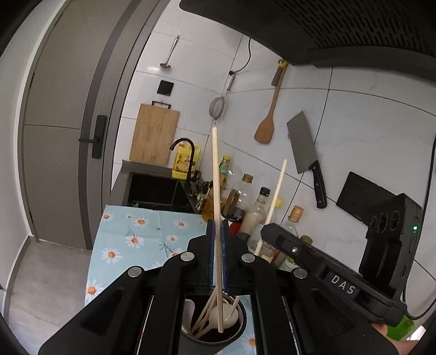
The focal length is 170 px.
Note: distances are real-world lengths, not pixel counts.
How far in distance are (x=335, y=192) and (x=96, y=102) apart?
124.8 centimetres

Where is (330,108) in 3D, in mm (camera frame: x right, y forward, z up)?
(317, 371, 213)

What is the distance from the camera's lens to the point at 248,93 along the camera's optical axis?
759mm

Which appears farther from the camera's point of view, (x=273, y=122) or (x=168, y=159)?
(x=168, y=159)

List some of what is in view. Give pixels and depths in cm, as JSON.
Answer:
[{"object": "counter", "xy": [131, 232], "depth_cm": 48.4}]

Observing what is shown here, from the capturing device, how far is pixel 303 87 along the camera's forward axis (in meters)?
0.46

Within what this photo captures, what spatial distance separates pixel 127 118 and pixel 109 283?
92.2 centimetres

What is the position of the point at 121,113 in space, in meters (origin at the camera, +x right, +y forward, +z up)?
(-0.609, 0.854, 0.426)

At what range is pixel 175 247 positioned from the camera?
50.3 centimetres

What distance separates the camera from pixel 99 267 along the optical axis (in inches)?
12.23

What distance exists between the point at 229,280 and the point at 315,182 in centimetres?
40.9

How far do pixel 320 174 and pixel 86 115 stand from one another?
1.23m

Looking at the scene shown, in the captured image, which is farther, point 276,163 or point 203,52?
point 203,52

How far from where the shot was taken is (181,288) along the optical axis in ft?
0.20

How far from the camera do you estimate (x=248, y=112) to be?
738 mm

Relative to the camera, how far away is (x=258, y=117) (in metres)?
0.67

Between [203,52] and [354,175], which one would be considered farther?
[203,52]

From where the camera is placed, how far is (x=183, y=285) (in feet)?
0.22
